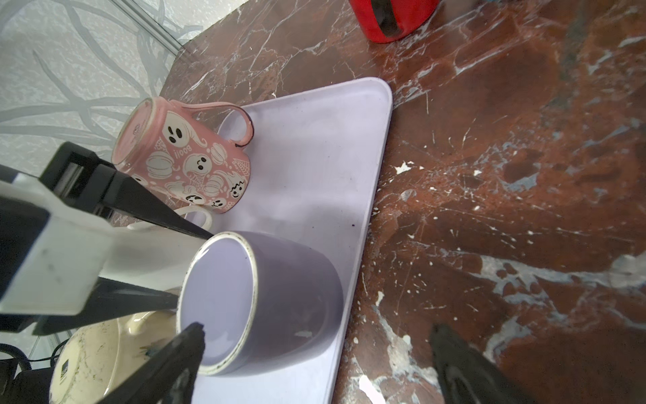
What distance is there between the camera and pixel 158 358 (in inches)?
2.88

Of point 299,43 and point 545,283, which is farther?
point 299,43

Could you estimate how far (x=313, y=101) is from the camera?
0.274 meters

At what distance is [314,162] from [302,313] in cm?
14.7

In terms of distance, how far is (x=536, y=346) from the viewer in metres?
0.121

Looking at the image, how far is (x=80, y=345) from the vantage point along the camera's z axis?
202 millimetres

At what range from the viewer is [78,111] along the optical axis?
0.580 metres

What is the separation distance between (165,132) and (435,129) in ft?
0.789

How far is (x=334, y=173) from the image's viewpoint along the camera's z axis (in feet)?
0.734

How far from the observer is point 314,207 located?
22.4cm

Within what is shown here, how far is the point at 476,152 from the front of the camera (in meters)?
0.166

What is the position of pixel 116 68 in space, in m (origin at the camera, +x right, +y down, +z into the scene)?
(-0.550, -0.354, 0.633)

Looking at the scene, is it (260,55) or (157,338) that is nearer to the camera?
(157,338)

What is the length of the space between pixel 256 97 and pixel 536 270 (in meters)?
0.368

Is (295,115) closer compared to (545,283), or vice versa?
(545,283)

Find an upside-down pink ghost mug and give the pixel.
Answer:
[182,157]

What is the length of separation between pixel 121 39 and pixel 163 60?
0.102m

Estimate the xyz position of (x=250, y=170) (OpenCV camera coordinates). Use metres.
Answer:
(-0.084, -0.040, 0.299)
